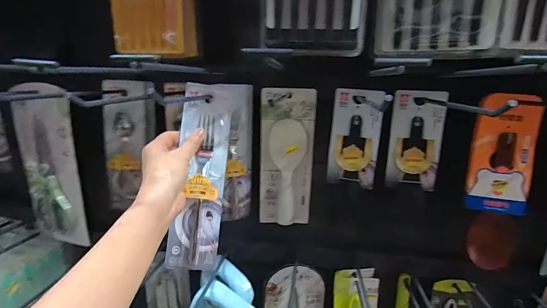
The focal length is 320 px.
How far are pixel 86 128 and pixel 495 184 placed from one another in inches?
25.38

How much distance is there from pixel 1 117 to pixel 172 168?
0.40 m

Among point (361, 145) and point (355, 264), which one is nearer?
point (361, 145)

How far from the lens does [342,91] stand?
508mm

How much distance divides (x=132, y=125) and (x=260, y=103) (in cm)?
22.8

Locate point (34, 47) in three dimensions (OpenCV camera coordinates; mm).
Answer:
(-465, -208, 627)

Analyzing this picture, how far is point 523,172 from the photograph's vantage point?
465mm

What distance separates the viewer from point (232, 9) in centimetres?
52.9

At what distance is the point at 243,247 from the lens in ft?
2.18

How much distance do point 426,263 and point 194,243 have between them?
0.44m

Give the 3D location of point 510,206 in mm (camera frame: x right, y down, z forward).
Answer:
(350, 77, 476)

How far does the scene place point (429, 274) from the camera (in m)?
0.60

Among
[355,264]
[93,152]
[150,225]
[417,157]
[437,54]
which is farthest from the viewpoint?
[355,264]

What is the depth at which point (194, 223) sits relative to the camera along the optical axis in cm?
42.3

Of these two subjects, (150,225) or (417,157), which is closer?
(150,225)

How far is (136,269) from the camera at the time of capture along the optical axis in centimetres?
31.2

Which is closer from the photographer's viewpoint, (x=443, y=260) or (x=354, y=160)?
(x=354, y=160)

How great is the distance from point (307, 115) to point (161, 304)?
0.49 m

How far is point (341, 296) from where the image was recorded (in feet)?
1.98

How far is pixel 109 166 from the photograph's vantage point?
57.2 centimetres

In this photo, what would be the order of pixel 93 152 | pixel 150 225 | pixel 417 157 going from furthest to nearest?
pixel 93 152
pixel 417 157
pixel 150 225

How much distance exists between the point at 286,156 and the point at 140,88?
0.28 m

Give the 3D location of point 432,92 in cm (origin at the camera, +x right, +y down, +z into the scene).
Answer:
(24.0, -9.2, 48.5)
